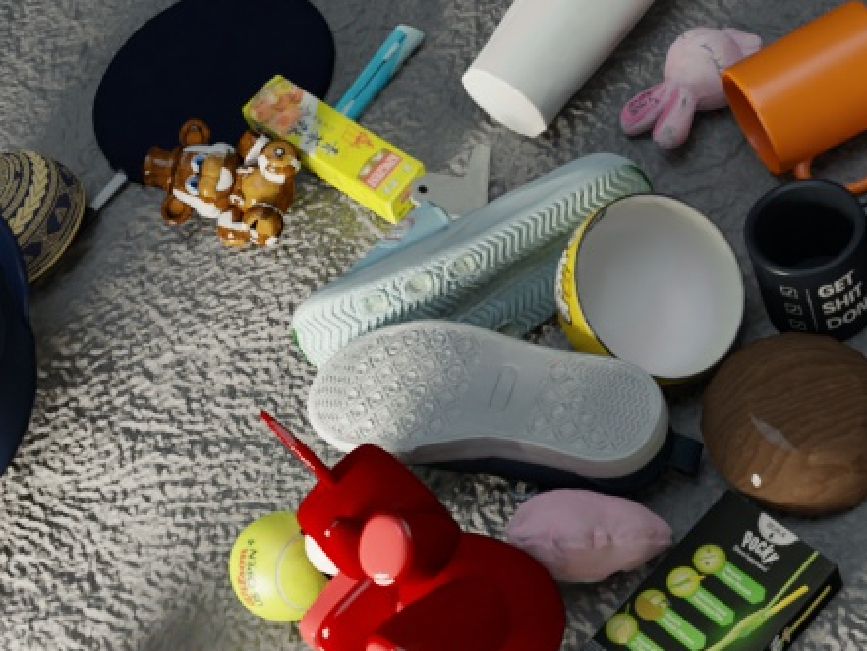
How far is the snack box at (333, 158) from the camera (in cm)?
128.0
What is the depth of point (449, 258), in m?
1.113
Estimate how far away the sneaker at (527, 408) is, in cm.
108.1
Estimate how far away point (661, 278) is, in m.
1.068
